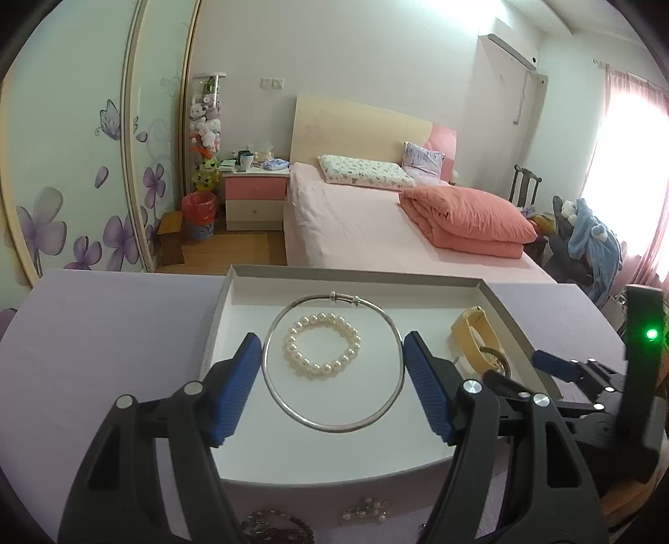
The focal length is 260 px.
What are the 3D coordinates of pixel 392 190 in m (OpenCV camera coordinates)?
(0.408, -0.572, 1.677)

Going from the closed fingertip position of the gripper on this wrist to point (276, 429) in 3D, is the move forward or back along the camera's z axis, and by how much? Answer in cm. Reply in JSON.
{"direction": "forward", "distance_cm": 2.8}

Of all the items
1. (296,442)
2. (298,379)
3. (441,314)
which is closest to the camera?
(296,442)

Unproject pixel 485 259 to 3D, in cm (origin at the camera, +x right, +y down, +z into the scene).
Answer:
(77.1, -6.9, 114.0)

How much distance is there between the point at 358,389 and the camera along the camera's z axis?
7.83 inches

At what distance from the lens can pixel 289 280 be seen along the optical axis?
272mm

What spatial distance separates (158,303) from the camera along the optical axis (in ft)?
0.759

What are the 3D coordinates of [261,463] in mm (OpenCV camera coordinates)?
(-49, 130, 135)

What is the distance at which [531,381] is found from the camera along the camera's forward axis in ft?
0.671

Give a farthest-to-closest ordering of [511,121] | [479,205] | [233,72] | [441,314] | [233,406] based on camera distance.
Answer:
1. [511,121]
2. [233,72]
3. [479,205]
4. [441,314]
5. [233,406]

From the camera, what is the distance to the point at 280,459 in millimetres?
140

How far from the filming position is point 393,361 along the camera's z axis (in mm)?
228

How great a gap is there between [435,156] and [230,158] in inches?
66.75

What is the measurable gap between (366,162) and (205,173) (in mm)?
1214

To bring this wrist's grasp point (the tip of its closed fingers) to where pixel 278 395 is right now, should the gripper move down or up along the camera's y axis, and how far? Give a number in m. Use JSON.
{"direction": "down", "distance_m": 0.061}

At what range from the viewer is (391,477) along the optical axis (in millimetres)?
114

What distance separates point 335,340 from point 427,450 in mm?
131

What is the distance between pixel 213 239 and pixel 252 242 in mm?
286

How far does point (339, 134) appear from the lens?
178.5 centimetres

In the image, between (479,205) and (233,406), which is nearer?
(233,406)

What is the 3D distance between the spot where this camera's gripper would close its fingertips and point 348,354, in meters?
0.104

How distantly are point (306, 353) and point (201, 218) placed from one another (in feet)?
5.314

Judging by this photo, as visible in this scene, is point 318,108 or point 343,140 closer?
point 318,108

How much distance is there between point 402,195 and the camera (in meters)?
1.462

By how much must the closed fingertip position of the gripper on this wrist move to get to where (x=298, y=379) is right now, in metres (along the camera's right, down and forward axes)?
(-0.029, 0.053, 0.067)

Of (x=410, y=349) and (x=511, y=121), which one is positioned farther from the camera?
(x=511, y=121)
